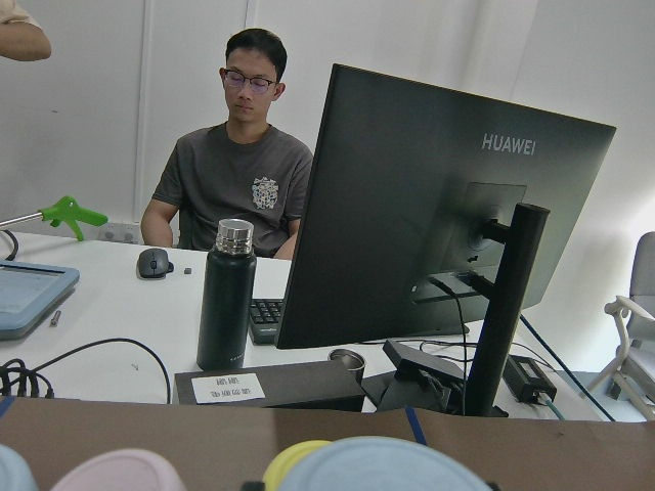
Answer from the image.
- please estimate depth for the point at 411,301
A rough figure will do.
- 0.6 m
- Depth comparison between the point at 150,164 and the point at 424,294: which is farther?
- the point at 150,164
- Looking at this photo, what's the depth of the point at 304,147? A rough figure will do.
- 1.5 m
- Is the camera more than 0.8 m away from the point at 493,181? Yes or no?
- no
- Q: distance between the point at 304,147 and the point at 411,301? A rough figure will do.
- 1.0 m
